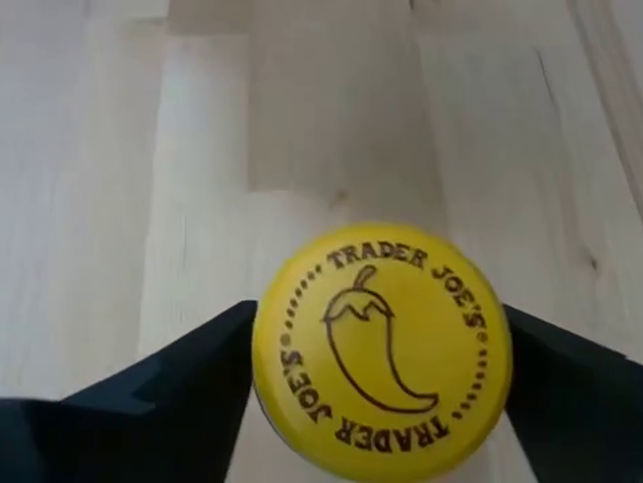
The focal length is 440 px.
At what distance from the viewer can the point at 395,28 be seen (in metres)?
0.25

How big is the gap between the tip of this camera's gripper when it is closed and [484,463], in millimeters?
103

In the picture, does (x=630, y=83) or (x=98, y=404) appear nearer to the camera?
(x=98, y=404)

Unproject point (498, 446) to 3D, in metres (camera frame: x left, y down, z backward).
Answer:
(-0.070, 0.081, -0.170)

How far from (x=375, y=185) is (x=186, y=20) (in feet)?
0.48

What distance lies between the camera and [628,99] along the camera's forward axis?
234mm

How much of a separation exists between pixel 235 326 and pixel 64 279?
0.461 feet

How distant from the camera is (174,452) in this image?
62mm

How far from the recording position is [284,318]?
0.258 feet

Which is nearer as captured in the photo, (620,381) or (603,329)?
(620,381)

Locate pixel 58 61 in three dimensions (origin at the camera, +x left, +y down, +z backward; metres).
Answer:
(0.144, -0.098, -0.235)

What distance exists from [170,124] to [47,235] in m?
0.08

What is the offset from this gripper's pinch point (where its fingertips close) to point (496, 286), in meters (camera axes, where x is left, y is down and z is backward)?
(-0.069, 0.000, -0.084)

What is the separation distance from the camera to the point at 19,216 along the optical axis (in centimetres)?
20.1

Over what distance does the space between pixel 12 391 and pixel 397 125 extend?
0.21 m

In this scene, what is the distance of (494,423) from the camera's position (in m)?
0.07

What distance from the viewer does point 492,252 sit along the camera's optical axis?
0.20 metres

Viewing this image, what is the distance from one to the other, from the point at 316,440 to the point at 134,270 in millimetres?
148

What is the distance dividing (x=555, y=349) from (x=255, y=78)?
204 mm

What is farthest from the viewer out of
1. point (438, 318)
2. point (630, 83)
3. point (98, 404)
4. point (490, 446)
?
point (630, 83)

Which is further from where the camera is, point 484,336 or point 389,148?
point 389,148

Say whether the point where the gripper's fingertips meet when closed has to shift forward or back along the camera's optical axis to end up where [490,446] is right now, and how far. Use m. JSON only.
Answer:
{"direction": "forward", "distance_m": 0.060}

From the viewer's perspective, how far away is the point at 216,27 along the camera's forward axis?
245 millimetres

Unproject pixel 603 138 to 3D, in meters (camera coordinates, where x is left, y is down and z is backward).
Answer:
(-0.146, -0.053, -0.224)

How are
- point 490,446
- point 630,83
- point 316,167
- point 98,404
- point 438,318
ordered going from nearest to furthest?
point 98,404, point 438,318, point 490,446, point 316,167, point 630,83

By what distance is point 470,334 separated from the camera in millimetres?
77

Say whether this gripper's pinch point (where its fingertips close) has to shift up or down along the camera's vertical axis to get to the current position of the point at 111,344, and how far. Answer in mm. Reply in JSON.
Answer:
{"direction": "down", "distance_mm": 23}
